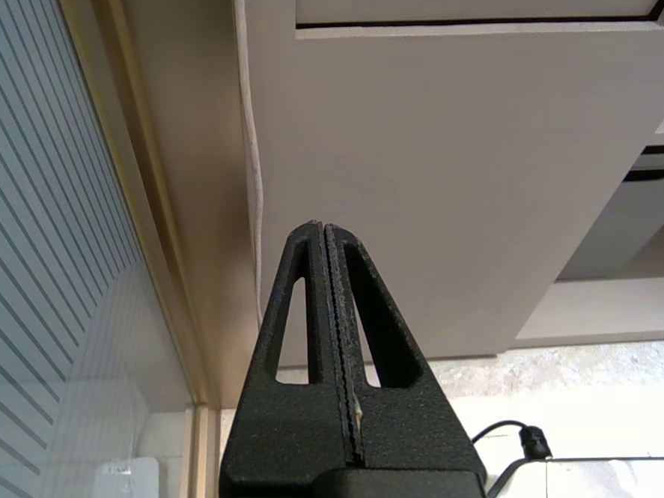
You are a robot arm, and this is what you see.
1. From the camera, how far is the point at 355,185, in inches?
18.7
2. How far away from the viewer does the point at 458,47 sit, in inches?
15.2
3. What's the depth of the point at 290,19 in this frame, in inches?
13.5
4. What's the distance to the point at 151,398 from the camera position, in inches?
15.8
